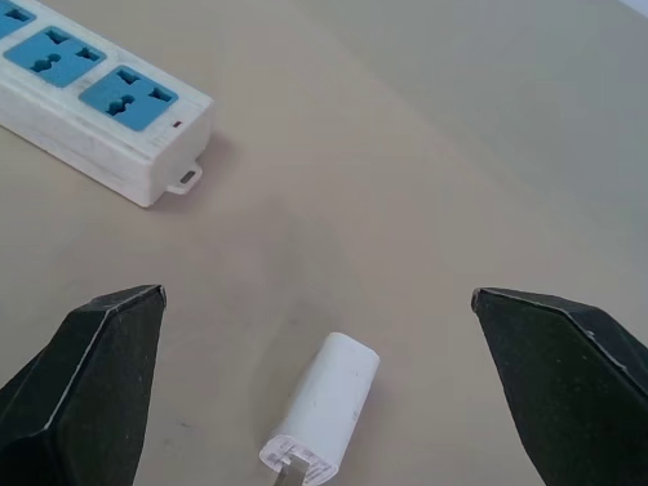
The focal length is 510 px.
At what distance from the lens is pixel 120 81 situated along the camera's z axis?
224mm

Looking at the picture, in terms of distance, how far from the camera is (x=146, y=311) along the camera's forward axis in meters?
0.09

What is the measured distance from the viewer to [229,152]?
0.896 feet

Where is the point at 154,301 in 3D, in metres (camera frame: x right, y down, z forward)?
(-0.033, 0.011, 0.096)

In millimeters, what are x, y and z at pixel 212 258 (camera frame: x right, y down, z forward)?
(-52, 7, 232)

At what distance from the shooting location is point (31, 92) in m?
0.20

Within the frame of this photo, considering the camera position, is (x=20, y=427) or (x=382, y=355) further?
(x=382, y=355)

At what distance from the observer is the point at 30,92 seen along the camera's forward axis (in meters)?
0.20

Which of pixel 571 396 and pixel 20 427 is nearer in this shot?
pixel 20 427

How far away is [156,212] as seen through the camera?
23.5 cm

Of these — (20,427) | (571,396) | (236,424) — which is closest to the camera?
(20,427)

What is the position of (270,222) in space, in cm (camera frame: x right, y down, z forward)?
(-2.7, -1.0, 25.7)

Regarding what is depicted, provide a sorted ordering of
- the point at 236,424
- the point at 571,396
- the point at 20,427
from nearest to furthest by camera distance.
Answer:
the point at 20,427, the point at 571,396, the point at 236,424

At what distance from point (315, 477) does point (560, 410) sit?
0.12 m

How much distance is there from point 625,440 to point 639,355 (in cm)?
1.1

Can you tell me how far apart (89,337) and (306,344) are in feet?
0.53

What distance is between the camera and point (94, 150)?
0.21 metres

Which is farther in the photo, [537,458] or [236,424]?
[236,424]

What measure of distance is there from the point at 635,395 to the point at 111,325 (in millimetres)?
70

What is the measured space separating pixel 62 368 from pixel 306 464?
13.4 cm

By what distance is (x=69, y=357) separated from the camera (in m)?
0.06

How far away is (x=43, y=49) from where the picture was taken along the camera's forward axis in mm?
218
